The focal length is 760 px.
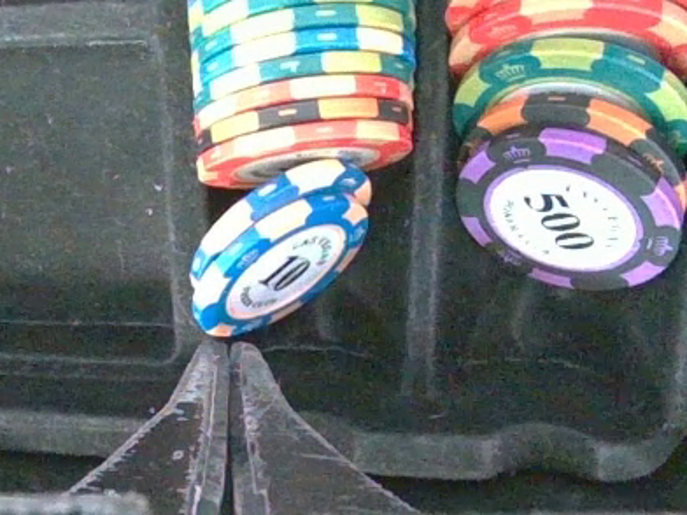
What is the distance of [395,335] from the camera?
156 millimetres

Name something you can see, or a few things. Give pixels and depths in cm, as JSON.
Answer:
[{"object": "tipped blue-and-white chip", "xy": [279, 251], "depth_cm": 13.4}]

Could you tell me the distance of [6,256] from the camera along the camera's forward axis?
0.562 ft

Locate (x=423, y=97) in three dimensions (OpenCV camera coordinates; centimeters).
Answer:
(1.3, -2.8, 13.7)

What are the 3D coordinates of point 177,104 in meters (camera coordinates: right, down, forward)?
(-0.032, -0.029, 0.141)

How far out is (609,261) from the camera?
0.484 feet

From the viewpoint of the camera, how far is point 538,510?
0.14m

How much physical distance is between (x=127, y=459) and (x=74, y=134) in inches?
3.87

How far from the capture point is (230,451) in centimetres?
9.2

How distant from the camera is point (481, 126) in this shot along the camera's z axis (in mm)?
140

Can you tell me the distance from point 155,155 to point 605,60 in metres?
0.09

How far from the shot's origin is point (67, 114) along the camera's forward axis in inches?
6.31

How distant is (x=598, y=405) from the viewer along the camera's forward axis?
15.2 cm

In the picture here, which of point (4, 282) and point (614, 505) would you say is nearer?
point (614, 505)

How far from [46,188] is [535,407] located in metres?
0.11

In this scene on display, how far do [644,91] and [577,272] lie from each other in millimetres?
40

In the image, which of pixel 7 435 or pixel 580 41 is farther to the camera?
pixel 7 435

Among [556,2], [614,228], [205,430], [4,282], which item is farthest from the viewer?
[4,282]
